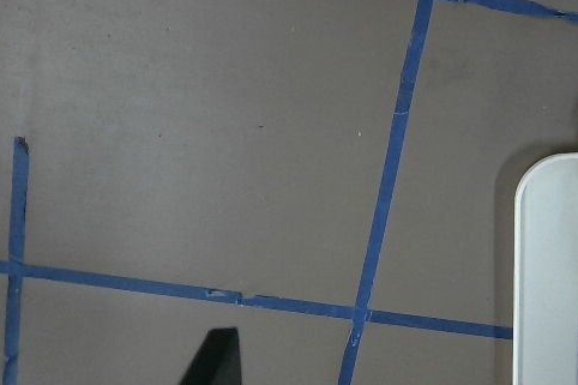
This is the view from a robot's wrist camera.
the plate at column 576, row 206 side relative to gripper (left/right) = right
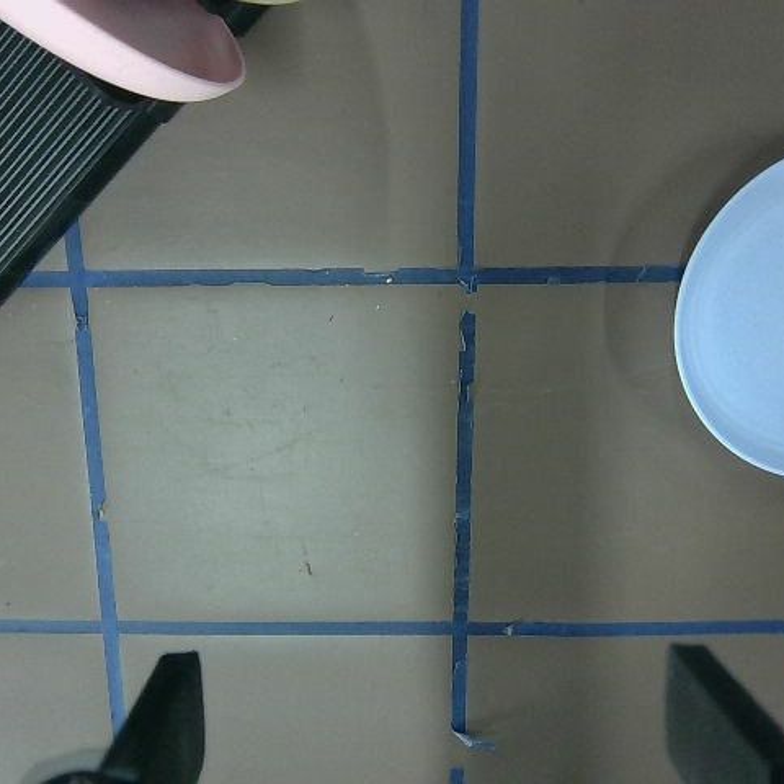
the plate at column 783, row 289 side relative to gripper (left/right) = right
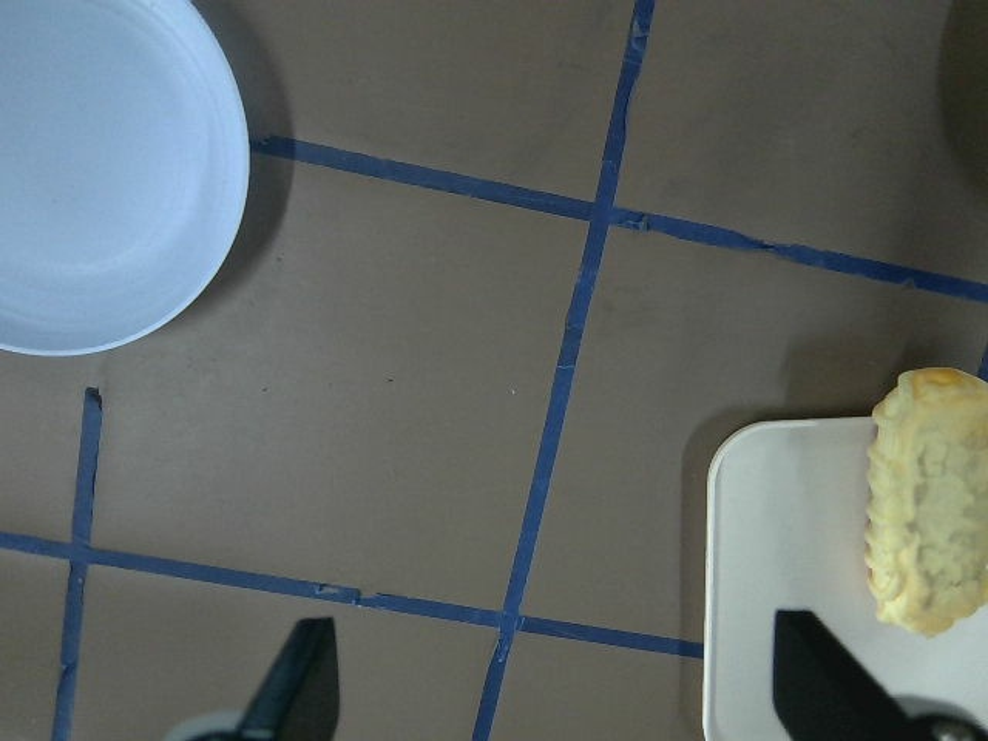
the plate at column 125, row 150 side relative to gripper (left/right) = left
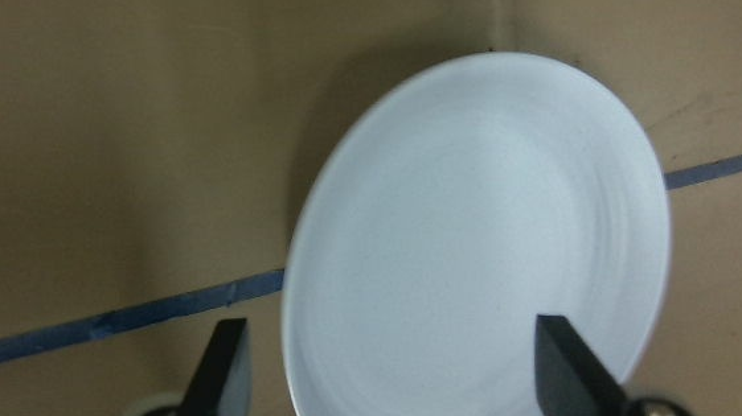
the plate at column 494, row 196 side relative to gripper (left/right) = right
